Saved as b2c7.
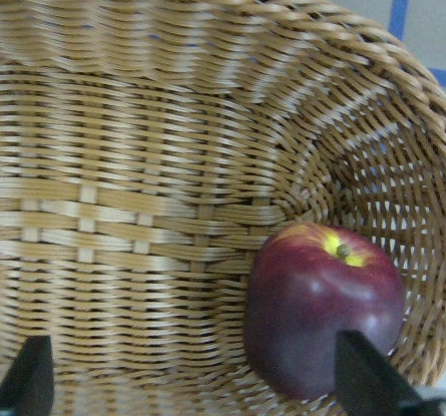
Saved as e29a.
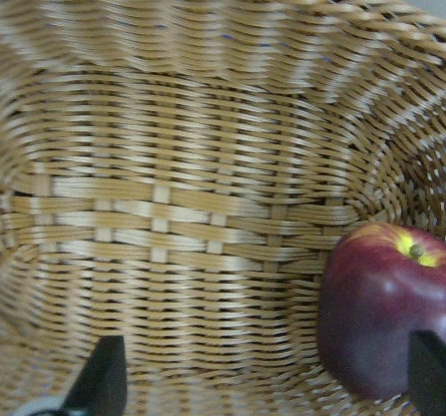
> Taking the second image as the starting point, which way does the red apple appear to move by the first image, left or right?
left
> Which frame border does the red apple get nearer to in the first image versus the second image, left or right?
left
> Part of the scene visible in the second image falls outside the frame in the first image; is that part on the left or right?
left
